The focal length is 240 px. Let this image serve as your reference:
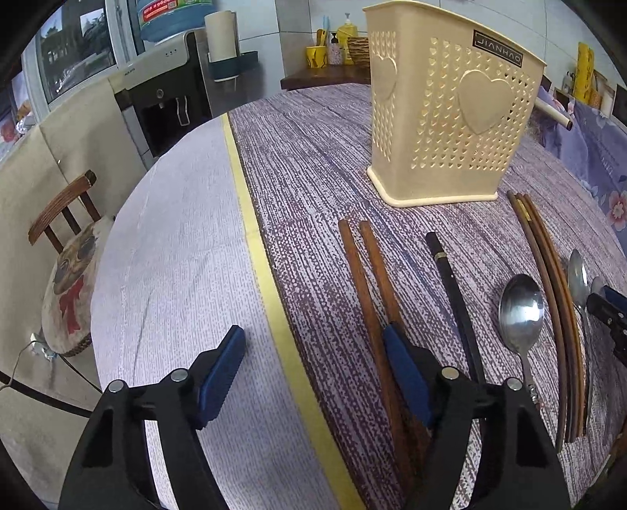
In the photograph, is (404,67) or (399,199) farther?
(399,199)

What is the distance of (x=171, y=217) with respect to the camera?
0.641 ft

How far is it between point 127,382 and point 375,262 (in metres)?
0.182

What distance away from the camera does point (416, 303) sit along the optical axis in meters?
0.130

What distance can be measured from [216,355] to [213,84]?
0.767 metres

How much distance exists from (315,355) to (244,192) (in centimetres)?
15.5

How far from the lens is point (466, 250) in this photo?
15.1 centimetres

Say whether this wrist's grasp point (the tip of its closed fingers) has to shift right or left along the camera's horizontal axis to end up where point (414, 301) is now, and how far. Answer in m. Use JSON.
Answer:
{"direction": "right", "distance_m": 0.059}

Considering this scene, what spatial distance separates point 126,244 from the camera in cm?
18.2

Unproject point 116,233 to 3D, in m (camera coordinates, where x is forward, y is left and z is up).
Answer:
(0.195, 0.215, 0.033)

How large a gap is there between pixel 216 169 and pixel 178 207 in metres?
0.065

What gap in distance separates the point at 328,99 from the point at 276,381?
457 mm

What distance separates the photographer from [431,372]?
0.240 feet

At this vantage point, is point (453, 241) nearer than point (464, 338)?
No

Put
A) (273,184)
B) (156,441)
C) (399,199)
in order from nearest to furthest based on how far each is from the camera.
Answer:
1. (156,441)
2. (399,199)
3. (273,184)

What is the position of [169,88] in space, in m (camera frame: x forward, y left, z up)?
(0.474, 0.431, 0.520)

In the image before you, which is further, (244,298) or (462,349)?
(244,298)

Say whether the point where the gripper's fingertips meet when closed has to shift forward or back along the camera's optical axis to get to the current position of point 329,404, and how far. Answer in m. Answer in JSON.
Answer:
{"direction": "back", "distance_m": 0.029}

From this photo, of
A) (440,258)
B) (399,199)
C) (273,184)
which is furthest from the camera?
(273,184)

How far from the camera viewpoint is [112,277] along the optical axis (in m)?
0.158

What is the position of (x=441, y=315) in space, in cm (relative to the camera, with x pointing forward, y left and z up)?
(12.4, -7.4, -3.0)

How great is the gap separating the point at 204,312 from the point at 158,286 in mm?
51

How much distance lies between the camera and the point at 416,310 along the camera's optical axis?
12.7 cm

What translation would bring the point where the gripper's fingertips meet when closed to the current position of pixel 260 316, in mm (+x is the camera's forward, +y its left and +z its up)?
(2, 31, 5)

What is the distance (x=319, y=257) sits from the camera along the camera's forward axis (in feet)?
0.509

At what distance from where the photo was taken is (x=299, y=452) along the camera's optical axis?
8.7 centimetres

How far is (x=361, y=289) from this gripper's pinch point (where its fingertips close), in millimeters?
34
